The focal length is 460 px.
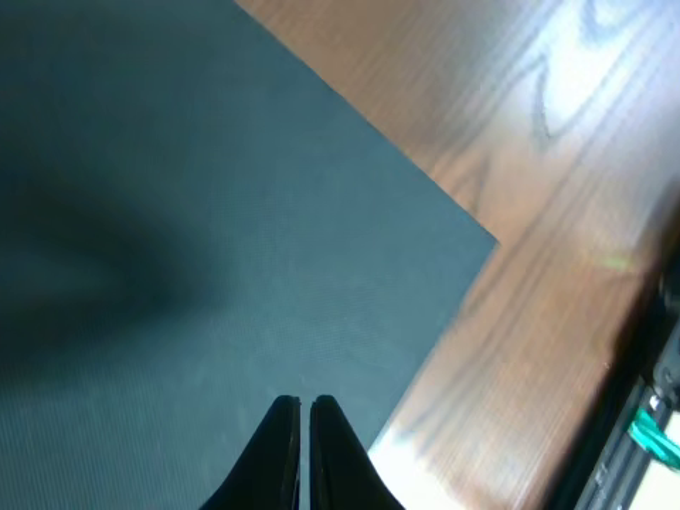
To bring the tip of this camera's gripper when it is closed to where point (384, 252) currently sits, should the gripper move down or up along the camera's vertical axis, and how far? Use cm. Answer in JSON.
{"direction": "up", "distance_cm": 3.5}

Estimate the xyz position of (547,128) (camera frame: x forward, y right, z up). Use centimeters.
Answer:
(33.2, 14.3, 8.8)

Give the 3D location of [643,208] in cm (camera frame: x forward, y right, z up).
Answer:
(38.8, 24.3, 3.7)

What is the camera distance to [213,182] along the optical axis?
0.125 meters

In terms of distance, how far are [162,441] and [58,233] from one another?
0.061m

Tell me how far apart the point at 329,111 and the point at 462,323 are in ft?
0.659

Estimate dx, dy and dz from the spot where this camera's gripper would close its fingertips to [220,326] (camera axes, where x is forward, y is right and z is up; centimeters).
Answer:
(3.1, -2.5, 1.4)

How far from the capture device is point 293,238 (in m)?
0.134

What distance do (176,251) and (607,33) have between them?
1.235ft

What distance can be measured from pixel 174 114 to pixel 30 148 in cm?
3.6

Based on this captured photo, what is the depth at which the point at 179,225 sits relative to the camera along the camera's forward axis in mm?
121

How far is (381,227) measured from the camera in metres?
0.148

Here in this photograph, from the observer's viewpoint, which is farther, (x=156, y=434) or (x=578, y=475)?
(x=578, y=475)

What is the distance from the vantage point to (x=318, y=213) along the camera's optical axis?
137 mm

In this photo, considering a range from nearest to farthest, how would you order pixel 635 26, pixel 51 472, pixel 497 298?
1. pixel 51 472
2. pixel 497 298
3. pixel 635 26

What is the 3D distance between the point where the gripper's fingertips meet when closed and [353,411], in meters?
0.048

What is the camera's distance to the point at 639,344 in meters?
0.380

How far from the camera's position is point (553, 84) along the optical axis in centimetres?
33.2

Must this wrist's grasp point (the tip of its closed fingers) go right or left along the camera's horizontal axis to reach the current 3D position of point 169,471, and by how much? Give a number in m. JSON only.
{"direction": "left", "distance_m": 0.038}

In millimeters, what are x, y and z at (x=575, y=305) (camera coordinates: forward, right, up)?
(354, 173, -37)

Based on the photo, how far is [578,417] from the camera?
0.362m

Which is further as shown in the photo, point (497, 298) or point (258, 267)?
point (497, 298)

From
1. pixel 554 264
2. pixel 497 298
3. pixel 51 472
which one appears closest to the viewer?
pixel 51 472

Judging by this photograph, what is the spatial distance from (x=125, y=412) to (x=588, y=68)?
1.236ft

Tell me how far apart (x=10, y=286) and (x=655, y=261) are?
17.64 inches

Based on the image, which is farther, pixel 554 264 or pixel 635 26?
pixel 635 26

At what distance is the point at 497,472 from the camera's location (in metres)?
0.324
